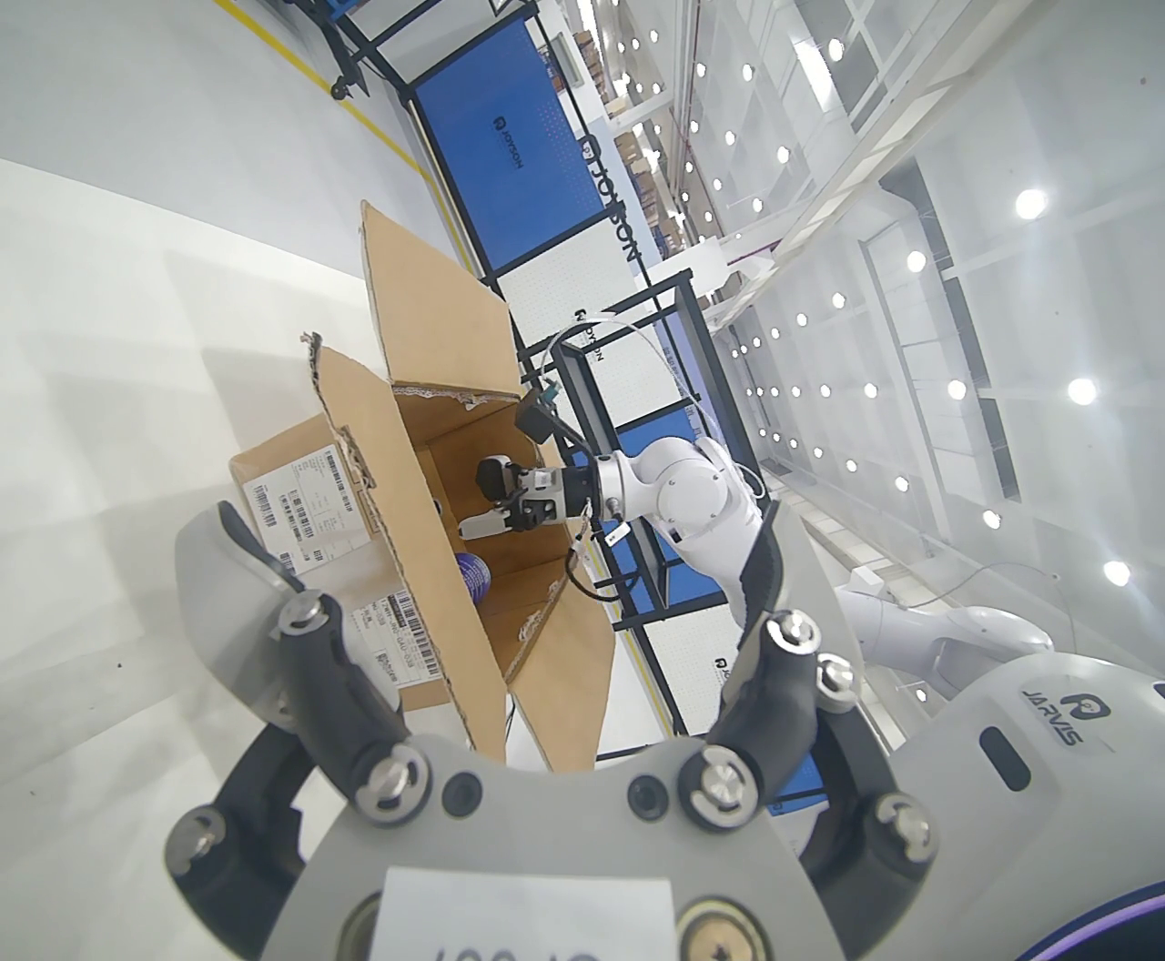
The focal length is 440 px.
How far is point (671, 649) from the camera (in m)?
3.61
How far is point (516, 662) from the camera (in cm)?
33.7
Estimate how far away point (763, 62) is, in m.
3.92
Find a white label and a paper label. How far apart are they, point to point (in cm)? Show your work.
White label: pixel (305, 509), depth ≈ 31.7 cm
Paper label: pixel (382, 632), depth ≈ 30.3 cm
Gap across the image ≈ 10.6 cm
Depth gap = 31.7 - 30.3 = 1.4 cm
Distance = √(gap across the image² + depth gap²) = √(10.6² + 1.4²) = 10.7 cm
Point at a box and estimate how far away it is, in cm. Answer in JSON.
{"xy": [434, 325], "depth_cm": 36.4}
